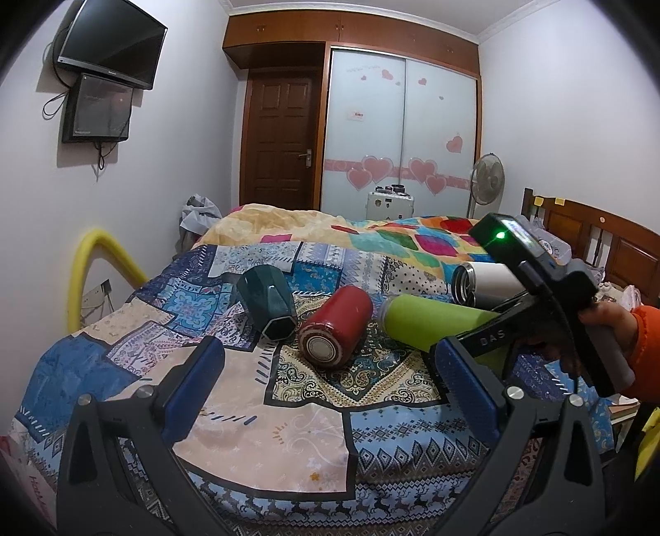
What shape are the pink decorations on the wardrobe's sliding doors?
They are heart-shaped.

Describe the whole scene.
This is a bedroom where several cups or bottles lie on their sides on a bed covered in patchwork-patterned fabric. A hand in an orange sleeve holds a black device on the right, and dark gripper jaws reach in from the bottom. Behind the bed are a wardrobe, a door and a fan, with a screen mounted on the left wall.

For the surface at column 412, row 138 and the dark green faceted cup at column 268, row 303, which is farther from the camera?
I think the surface at column 412, row 138.

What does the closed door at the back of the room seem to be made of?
It seems to be made of dark brown wood.

